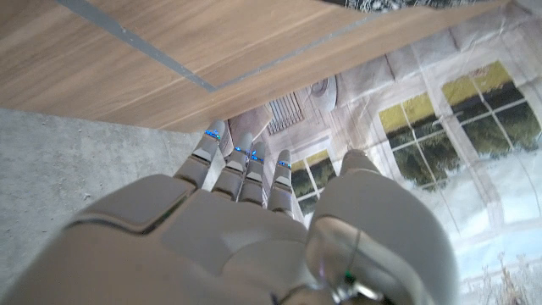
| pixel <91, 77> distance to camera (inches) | 15 |
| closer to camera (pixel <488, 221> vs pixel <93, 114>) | pixel <93, 114> |
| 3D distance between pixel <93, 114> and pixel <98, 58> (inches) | 7 |
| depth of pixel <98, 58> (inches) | 14 |
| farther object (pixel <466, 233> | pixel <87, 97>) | pixel <466, 233> |
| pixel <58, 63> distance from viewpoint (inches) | 13 |
